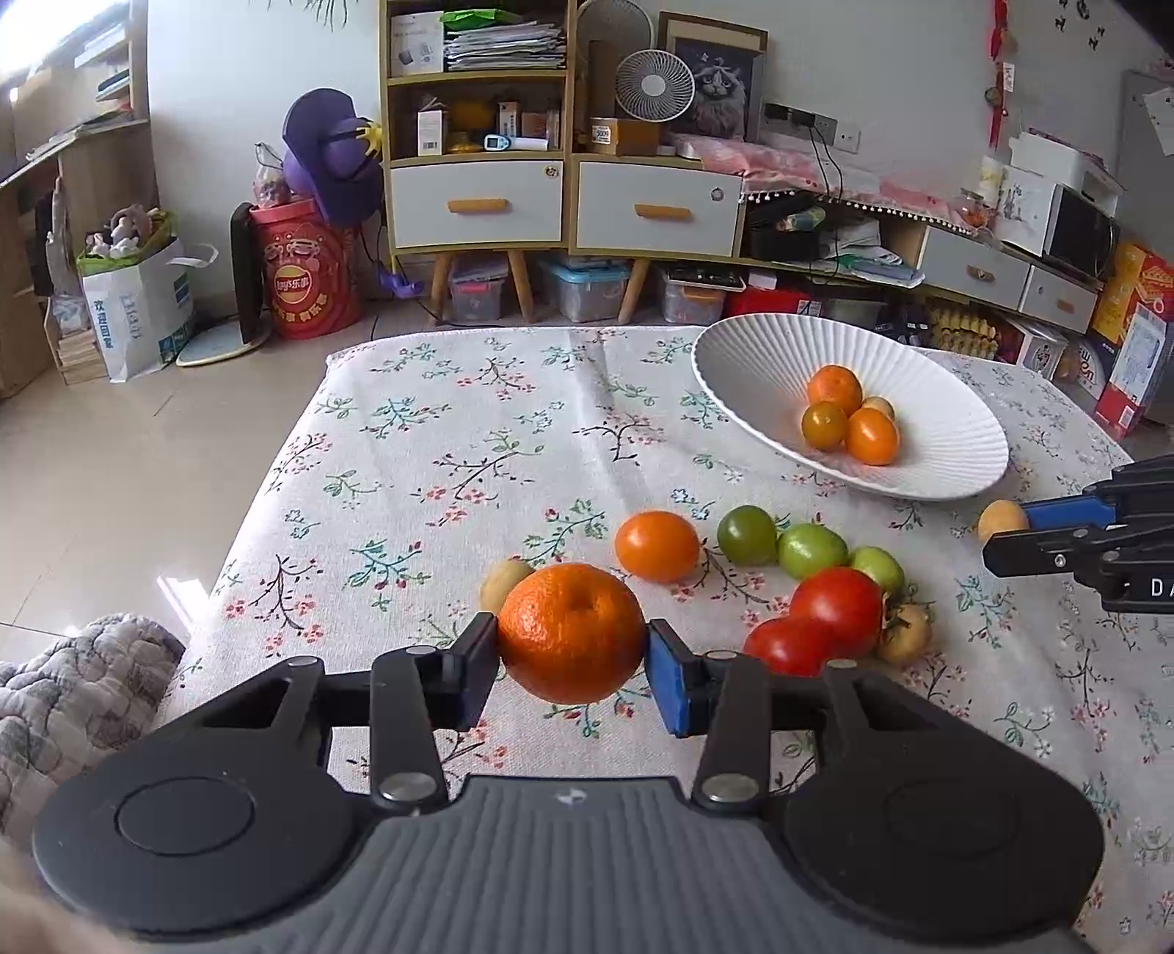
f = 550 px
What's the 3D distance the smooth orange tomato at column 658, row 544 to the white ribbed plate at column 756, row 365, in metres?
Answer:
The distance is about 0.182 metres.
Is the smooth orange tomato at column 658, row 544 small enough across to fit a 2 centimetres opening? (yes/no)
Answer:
no
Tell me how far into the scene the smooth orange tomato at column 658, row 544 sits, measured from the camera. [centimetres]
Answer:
22.2 centimetres from the camera.
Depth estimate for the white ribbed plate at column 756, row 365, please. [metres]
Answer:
Estimated at 0.340 metres.
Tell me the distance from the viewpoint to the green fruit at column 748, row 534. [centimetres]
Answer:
Around 23.3 centimetres.
